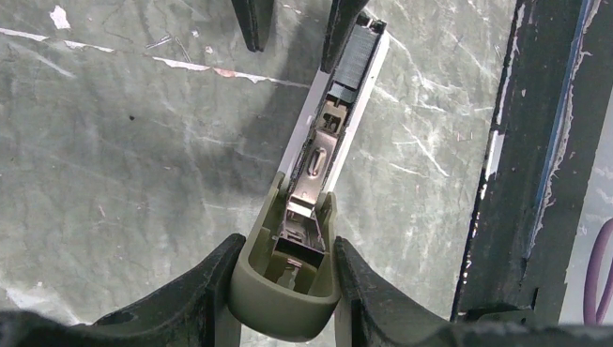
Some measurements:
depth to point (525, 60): 28.1 centimetres
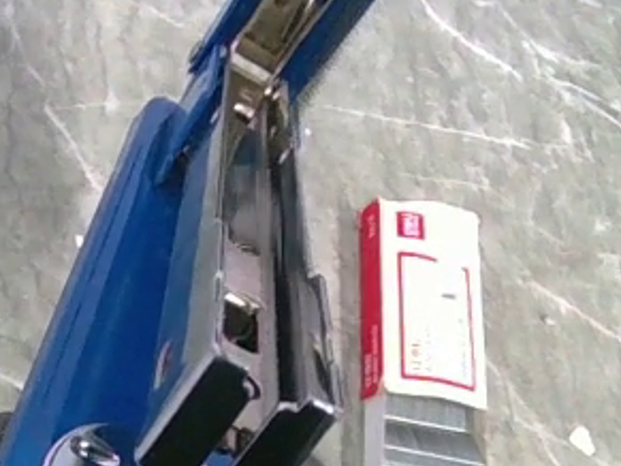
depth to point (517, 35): 40.4 centimetres
